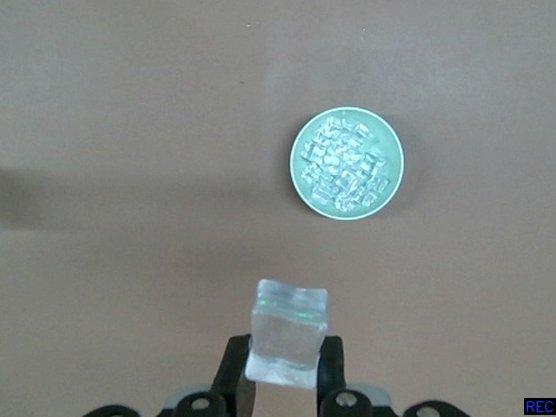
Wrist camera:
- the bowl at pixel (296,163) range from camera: 59 cm
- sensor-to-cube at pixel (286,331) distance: 15 cm
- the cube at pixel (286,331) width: 2 cm
